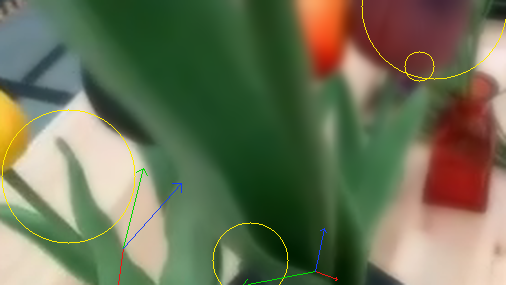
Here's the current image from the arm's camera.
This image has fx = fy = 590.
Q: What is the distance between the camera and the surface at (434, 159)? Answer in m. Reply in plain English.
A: The surface at (434, 159) sits about 0.475m away.
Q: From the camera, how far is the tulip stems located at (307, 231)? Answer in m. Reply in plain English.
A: It's 0.090m away.
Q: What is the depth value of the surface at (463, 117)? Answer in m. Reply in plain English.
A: 0.451m or so.
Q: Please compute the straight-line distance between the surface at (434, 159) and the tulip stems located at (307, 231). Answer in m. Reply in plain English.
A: It comes to 0.409m.
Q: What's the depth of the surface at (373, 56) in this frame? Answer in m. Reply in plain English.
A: Maybe 0.188m.
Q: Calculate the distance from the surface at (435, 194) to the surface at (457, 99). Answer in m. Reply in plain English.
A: Best guess: 0.089m.
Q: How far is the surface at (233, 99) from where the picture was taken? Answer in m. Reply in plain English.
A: Close to 0.083m.
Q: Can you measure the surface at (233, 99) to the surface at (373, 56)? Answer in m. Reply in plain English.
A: I'd say 0.115m.
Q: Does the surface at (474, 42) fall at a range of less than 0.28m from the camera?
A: No
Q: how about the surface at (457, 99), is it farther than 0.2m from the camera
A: Yes
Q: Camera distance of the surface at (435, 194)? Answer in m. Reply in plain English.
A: Roughly 0.491m.
